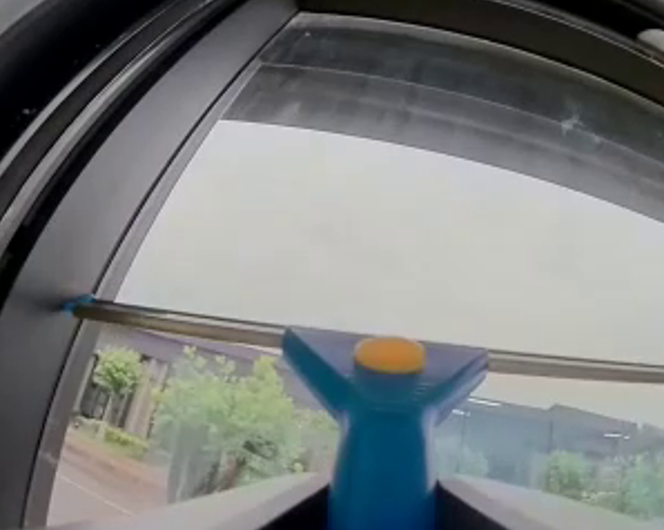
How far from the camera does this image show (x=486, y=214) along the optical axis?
23.4 cm

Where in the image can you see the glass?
(560, 241)

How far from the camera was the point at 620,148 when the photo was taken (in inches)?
9.90

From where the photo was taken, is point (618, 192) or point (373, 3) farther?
point (373, 3)

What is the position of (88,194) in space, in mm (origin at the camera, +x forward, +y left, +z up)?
(168, 132, 40)

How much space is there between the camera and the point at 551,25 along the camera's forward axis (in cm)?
24.7

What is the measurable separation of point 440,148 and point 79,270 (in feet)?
0.847

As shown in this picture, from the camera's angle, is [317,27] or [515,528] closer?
[515,528]

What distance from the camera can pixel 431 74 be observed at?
0.295 meters

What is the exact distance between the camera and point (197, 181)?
0.256 m

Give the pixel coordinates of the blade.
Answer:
(560, 361)

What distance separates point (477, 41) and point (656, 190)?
0.775 feet

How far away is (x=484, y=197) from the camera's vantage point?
240 mm

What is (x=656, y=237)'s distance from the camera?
0.699 ft

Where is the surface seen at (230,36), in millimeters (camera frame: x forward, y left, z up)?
(252, 85, 184)

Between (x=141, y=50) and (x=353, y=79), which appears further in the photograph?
(x=353, y=79)

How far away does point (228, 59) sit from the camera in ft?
0.852

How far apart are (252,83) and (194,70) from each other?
0.081m

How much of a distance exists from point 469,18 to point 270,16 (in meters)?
0.194
